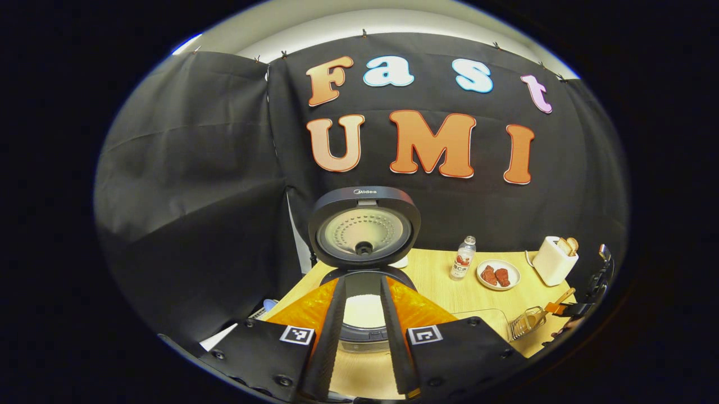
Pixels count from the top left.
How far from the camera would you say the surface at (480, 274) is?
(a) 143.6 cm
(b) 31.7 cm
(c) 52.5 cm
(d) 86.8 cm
c
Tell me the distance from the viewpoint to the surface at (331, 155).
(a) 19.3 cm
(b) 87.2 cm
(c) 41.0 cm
b
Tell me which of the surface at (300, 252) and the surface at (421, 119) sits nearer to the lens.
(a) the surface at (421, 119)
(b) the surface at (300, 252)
a
